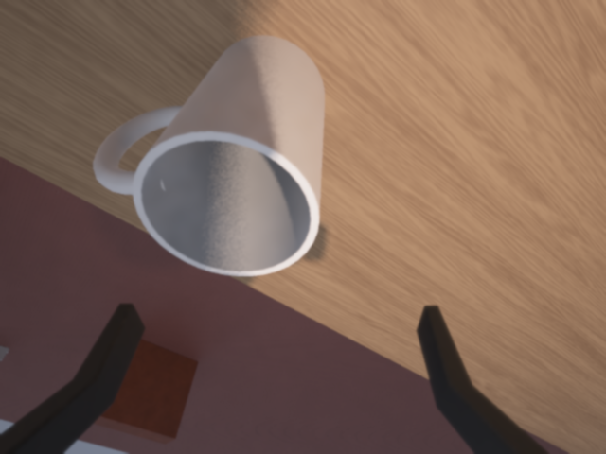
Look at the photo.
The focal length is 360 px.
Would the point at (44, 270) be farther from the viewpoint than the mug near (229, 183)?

yes

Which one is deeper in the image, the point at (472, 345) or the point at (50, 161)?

the point at (472, 345)

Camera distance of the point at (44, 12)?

19.2 cm

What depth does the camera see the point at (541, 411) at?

48.2 cm

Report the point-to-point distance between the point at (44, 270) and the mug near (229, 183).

201.6 cm

